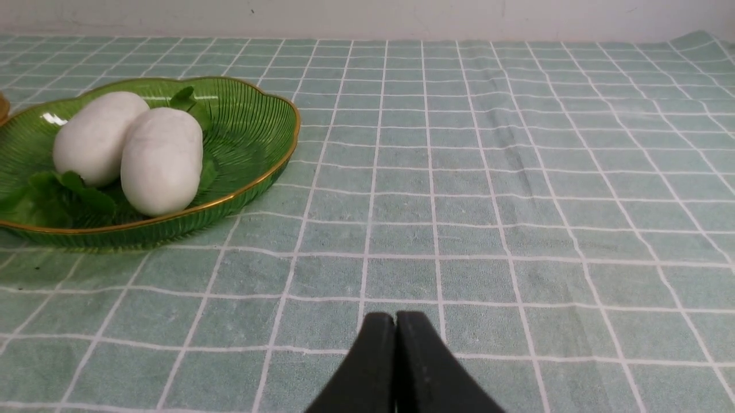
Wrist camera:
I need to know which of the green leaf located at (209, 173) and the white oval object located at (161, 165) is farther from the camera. The green leaf
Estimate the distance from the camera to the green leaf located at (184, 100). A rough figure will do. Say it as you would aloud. Forty-eight centimetres
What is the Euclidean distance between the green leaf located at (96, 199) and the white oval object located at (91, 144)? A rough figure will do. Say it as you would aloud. Five centimetres
